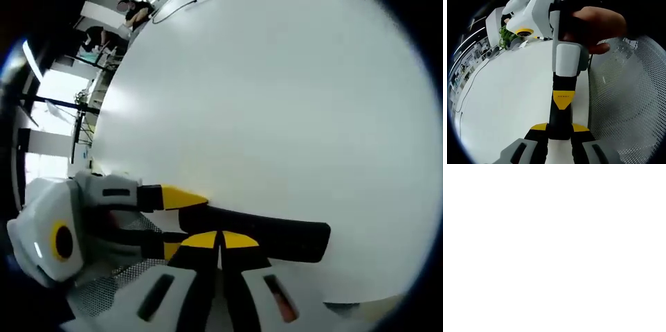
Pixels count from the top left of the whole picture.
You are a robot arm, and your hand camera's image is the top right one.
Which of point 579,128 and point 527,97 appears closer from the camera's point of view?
point 579,128

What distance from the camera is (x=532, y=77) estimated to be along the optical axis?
0.199 meters

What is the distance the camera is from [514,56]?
31.7cm

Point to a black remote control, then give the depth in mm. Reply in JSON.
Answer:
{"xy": [558, 119], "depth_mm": 107}

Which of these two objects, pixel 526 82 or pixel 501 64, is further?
pixel 501 64

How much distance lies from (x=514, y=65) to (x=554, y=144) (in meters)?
0.303

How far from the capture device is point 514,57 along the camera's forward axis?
0.309 m

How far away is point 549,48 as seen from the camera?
35.2cm

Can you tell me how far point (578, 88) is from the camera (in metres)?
0.174

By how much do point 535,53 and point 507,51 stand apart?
357 millimetres

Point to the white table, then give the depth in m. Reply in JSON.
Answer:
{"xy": [508, 95], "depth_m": 0.157}

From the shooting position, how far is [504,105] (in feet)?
0.455

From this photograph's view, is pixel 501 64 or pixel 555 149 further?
pixel 501 64

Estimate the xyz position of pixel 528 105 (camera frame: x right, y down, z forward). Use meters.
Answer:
(-0.067, 0.039, 0.142)

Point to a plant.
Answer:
(507, 34)

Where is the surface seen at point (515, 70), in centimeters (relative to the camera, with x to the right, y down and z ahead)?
(-16.4, -6.3, 22.8)

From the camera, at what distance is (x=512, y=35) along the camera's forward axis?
1.210 ft

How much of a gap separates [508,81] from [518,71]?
0.165 feet

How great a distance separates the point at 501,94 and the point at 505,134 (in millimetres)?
117

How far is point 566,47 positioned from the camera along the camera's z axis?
0.168 feet

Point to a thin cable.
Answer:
(469, 90)
